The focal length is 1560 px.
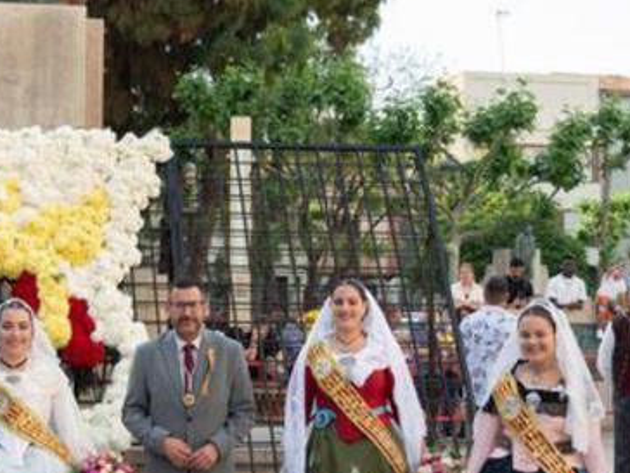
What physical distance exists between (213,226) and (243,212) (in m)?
2.08

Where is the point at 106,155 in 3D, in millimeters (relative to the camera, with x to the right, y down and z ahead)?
(-1075, -422, 8052)

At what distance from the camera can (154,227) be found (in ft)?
28.4

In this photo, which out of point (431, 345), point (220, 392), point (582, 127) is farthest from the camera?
point (582, 127)

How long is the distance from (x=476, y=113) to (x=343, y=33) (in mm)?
6612

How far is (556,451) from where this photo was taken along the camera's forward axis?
641cm

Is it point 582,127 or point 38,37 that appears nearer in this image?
point 38,37

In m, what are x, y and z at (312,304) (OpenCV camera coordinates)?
(-0.02, 0.36, 8.59)

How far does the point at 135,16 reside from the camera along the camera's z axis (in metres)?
22.2

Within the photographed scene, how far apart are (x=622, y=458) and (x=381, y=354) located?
5.60 m

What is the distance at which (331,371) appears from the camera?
6.81m

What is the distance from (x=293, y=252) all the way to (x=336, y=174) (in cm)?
97

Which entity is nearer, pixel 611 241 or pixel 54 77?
pixel 54 77

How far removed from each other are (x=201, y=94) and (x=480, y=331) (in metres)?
10.8

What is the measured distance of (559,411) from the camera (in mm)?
6468

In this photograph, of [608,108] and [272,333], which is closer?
[272,333]

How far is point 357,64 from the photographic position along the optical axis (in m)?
26.0

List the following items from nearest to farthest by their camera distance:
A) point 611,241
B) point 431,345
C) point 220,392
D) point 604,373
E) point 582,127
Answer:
point 220,392 → point 431,345 → point 604,373 → point 582,127 → point 611,241

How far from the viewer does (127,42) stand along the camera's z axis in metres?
22.8

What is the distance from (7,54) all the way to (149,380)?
2650 mm

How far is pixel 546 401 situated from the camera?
6.49 m

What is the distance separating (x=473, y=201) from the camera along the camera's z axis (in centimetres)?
3628

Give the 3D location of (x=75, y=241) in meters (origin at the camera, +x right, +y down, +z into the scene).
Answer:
(-1.20, 0.03, 7.78)
